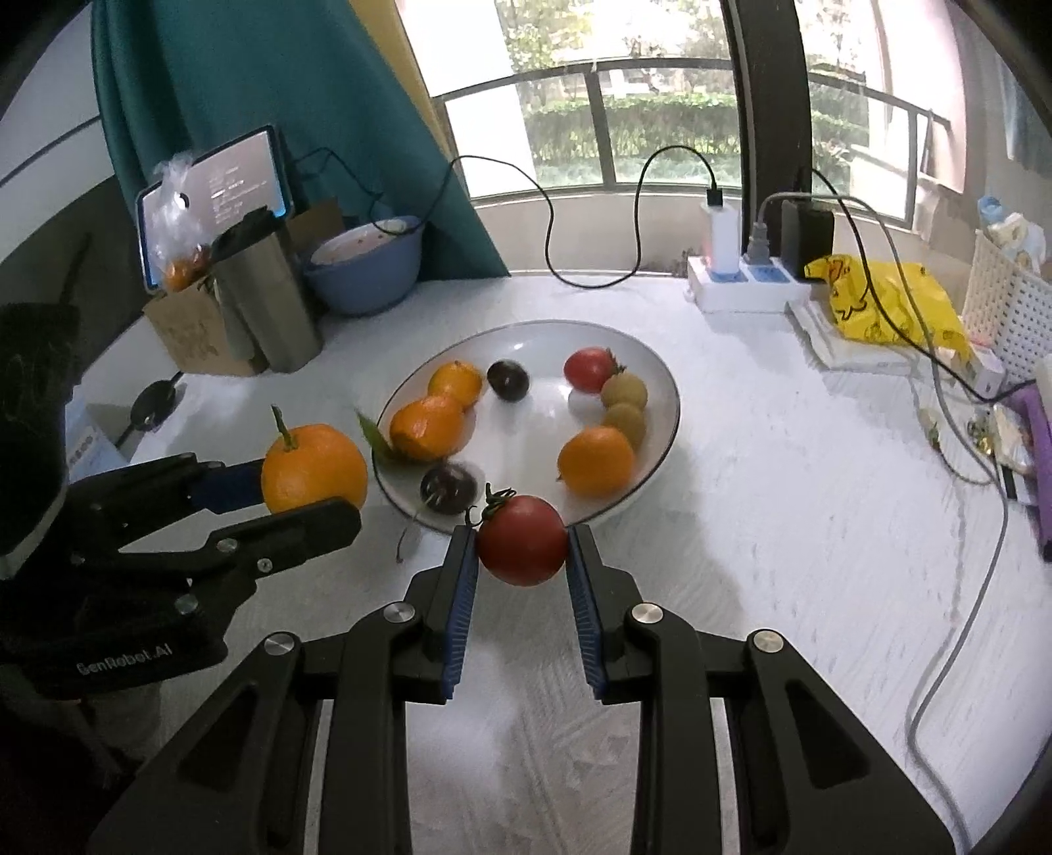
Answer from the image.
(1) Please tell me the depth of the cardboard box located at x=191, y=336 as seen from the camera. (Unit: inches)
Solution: 15.0 inches
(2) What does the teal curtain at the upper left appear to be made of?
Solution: The curtain appears to be made of fabric.
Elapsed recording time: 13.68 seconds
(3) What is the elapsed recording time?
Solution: The elapsed recording time is 13.68 seconds.
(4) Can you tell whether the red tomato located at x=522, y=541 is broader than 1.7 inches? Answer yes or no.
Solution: no
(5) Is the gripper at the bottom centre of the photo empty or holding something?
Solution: Holding something
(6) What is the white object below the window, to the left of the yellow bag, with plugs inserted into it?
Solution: A power strip
